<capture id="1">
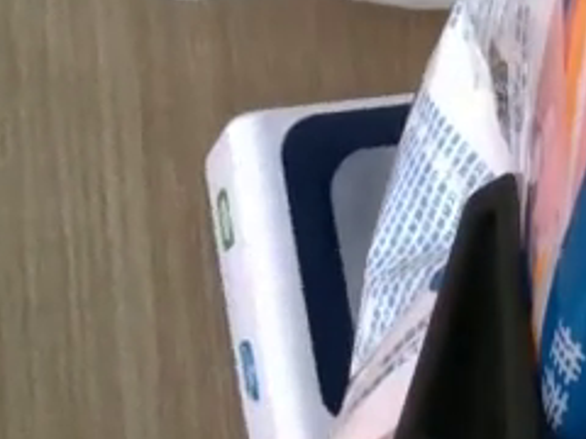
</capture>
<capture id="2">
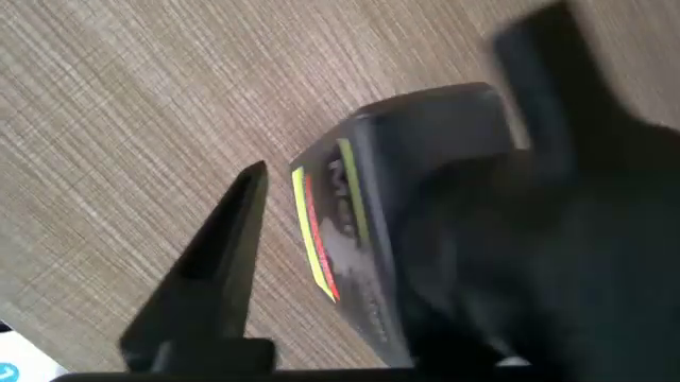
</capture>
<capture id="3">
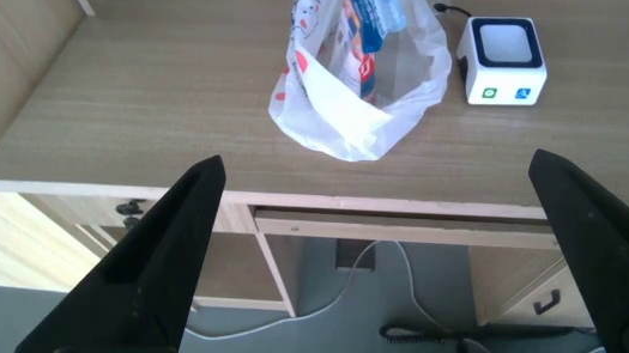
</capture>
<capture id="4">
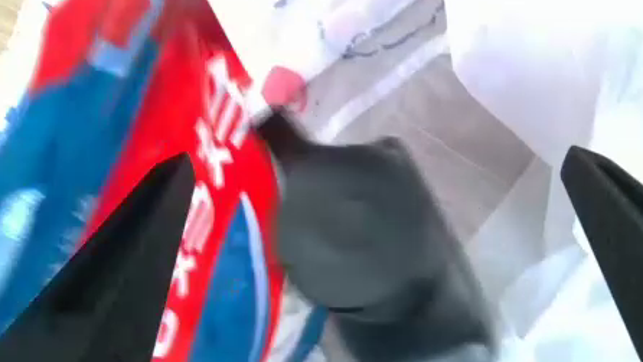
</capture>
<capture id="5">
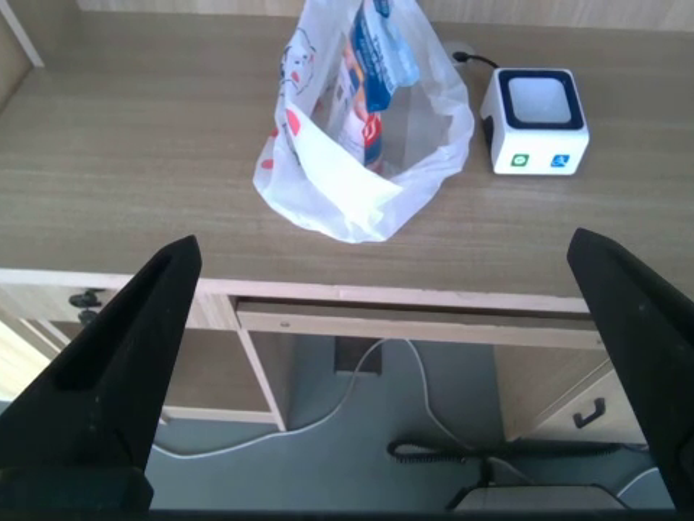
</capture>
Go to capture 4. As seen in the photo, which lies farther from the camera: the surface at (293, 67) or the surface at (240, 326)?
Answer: the surface at (293, 67)
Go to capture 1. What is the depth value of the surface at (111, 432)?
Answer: 23.9 centimeters
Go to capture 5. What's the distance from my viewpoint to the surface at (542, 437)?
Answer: 94.7 centimeters
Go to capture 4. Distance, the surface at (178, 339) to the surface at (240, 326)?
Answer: 2.1 centimeters
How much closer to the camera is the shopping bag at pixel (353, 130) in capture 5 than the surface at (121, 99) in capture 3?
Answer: 10.5 centimeters
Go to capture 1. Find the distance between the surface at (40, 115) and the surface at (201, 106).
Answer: 4.5 centimeters
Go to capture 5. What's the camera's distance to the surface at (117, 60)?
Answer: 64.1 centimeters
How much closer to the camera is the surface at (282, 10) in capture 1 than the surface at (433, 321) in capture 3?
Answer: 74.6 centimeters
